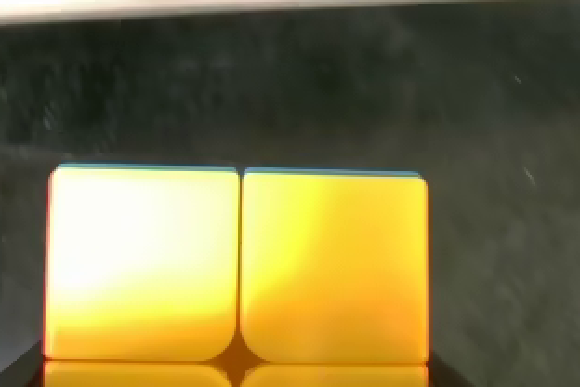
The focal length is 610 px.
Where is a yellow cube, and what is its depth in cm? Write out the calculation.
Location: (337, 226)
Edges: (240, 265), (428, 269)
Size in pixels = sqrt((428 - 240)**2 + (269 - 265)**2) = 188 px
Physical size ~ 2.7 cm
Distance = focal length * physical size / size in pixels = 610 * 2.7 / 188 = 8.8 cm
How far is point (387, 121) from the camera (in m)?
0.26
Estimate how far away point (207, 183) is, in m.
0.09
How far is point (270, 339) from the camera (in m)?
0.09
